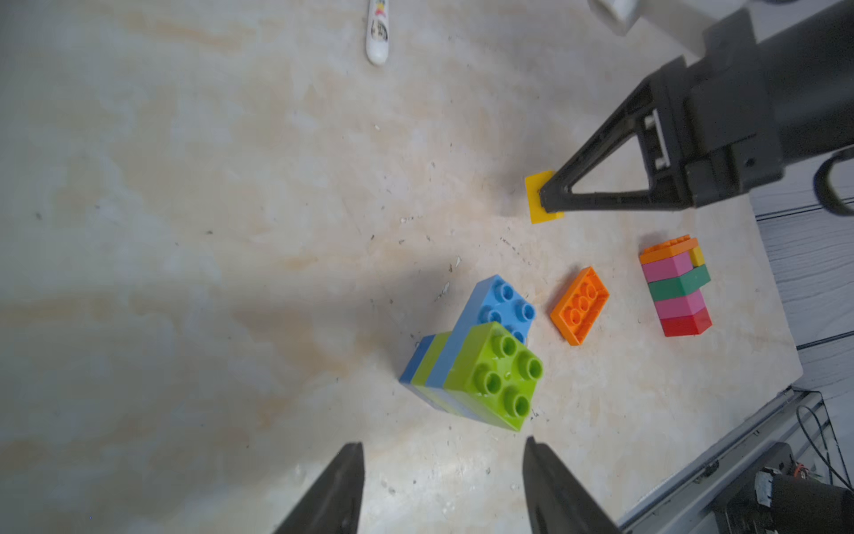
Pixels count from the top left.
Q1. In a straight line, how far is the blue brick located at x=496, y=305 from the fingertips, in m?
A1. About 0.072 m.

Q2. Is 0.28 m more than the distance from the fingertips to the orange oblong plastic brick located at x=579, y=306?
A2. yep

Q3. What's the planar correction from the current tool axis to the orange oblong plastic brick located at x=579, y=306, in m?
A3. Right by 0.118 m, then down by 0.040 m.

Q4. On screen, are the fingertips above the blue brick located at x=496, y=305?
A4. Nope.

